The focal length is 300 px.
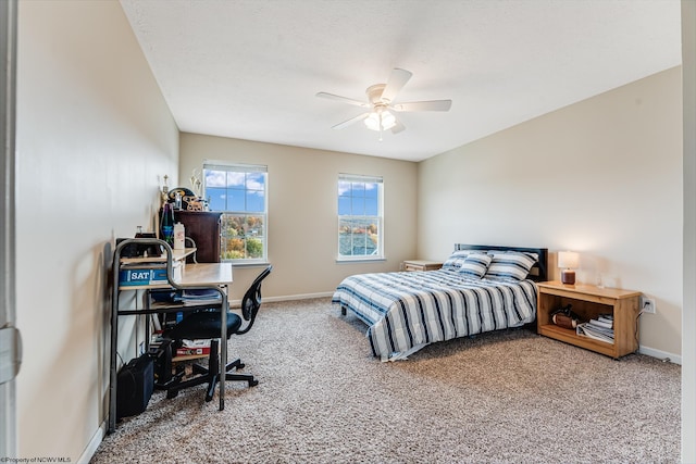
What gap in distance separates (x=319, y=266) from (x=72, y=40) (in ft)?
13.2

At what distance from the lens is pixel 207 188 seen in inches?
174

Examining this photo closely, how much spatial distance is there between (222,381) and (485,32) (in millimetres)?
2982

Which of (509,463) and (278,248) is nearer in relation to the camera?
(509,463)

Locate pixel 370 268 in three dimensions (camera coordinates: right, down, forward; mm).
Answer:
(408, 676, 5449)

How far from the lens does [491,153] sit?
172 inches

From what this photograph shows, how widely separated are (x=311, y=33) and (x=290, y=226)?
3.08m

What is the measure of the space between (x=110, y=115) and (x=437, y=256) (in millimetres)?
4878

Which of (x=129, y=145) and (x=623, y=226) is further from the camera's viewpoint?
(x=623, y=226)

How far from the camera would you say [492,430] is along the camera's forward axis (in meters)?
1.71

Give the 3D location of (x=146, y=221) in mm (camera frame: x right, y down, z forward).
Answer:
(-1702, -92, 2516)

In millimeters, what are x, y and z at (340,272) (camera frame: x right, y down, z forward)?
(-123, 700, 5188)

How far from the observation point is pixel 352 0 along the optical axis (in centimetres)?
183

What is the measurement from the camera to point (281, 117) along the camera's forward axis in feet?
12.0

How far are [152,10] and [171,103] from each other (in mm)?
1550

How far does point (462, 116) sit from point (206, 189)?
145 inches

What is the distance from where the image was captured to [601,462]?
4.88 feet

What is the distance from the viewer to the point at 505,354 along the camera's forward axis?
275 centimetres

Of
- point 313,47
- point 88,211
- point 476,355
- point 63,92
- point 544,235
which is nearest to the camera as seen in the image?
point 63,92

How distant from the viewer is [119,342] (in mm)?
1941

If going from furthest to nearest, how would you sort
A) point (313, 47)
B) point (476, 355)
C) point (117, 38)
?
point (476, 355)
point (313, 47)
point (117, 38)

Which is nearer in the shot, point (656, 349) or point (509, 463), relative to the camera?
point (509, 463)

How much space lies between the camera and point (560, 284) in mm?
3225
